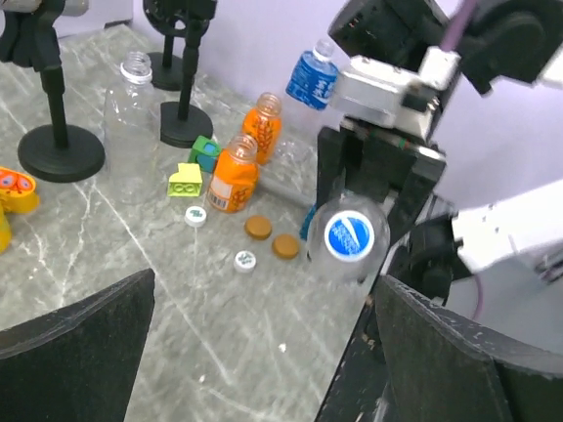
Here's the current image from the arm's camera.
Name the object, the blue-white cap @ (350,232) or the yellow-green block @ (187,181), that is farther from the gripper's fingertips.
the yellow-green block

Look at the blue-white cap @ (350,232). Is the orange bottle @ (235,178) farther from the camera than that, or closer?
farther

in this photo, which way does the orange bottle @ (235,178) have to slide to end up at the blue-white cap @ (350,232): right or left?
right

